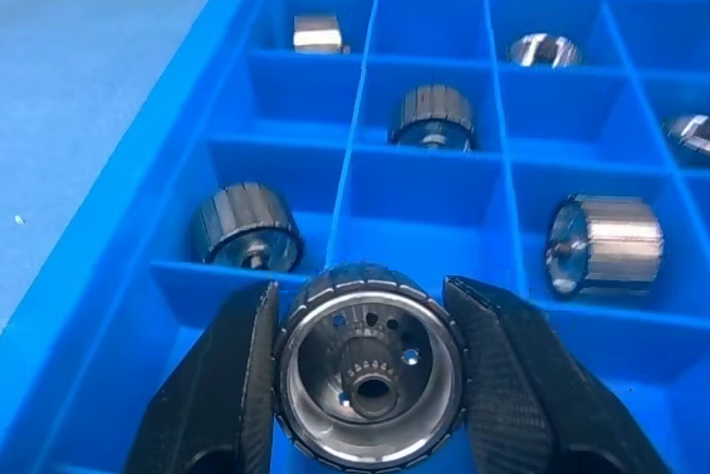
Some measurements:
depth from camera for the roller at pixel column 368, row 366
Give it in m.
0.087 metres.
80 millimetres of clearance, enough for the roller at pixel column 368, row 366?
Yes.
